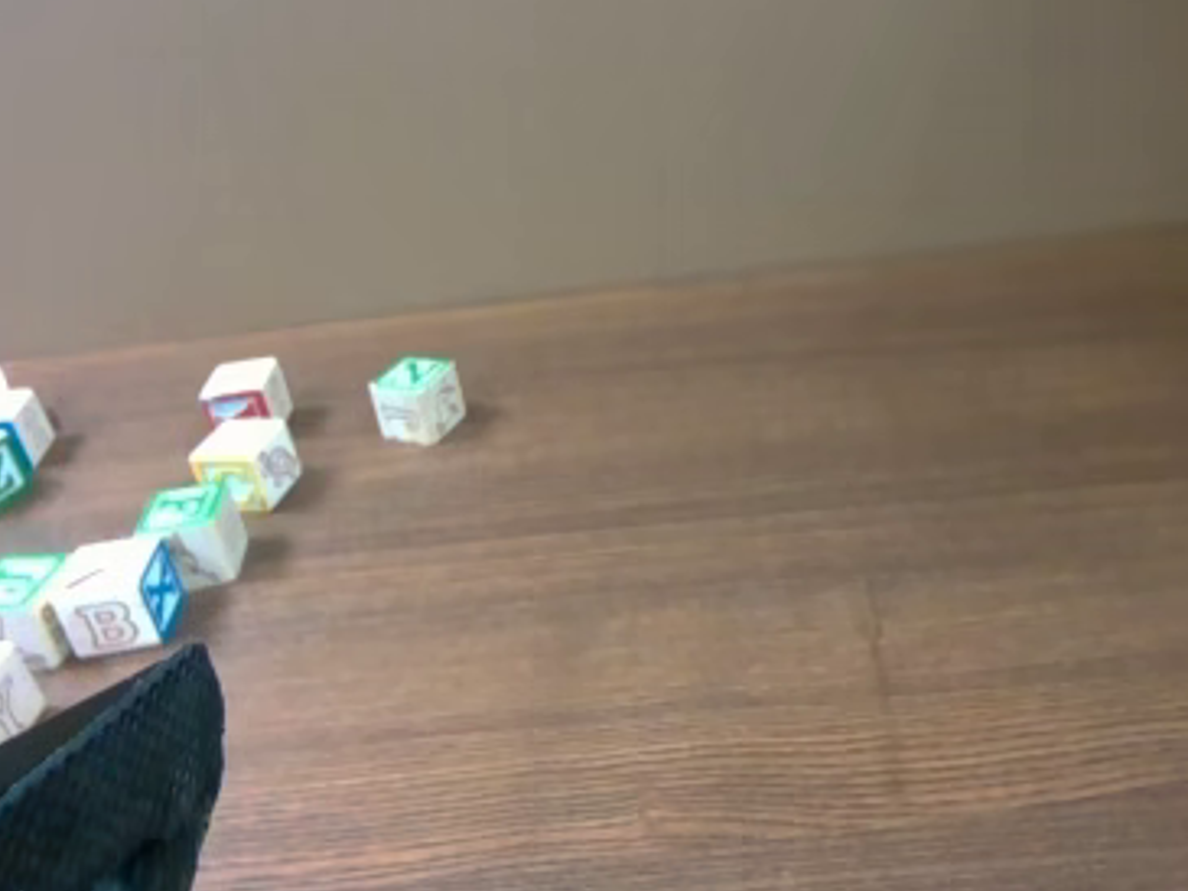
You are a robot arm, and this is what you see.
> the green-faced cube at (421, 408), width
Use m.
Roughly 0.040 metres.
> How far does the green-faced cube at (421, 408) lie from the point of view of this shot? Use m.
It's 0.483 metres away.
